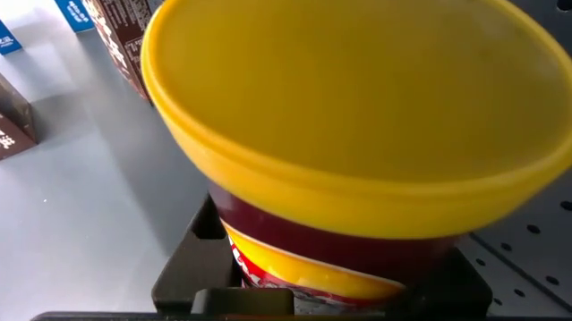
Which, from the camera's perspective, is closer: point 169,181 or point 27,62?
point 169,181

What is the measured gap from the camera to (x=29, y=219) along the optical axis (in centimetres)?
29.5

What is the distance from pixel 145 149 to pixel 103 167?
4.9cm

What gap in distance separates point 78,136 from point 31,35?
271 millimetres

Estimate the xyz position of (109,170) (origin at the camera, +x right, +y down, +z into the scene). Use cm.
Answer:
(-20.2, 1.1, 33.3)

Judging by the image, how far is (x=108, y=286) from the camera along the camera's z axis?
24.9 cm

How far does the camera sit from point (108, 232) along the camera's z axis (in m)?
0.283

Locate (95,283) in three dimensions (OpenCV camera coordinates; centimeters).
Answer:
(-16.5, 10.7, 25.1)

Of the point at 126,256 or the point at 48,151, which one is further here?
the point at 48,151

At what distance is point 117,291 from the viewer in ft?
0.808

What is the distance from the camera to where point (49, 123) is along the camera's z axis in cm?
37.4

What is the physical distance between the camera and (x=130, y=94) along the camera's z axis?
1.341 feet

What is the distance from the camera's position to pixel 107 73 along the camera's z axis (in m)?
0.425

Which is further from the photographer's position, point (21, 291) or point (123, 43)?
point (123, 43)

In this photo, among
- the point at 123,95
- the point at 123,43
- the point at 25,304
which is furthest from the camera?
the point at 123,95

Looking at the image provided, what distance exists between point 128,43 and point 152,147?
0.118 metres

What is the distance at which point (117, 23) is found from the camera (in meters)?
0.290

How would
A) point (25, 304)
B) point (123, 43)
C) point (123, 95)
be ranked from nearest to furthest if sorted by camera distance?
point (25, 304) < point (123, 43) < point (123, 95)

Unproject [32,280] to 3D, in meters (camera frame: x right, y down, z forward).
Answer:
(-0.222, 0.105, 0.255)

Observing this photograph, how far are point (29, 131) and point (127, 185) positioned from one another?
0.150m

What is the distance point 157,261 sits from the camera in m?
0.262

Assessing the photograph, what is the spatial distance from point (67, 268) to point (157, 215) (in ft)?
0.281

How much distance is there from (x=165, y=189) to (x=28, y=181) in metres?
0.161
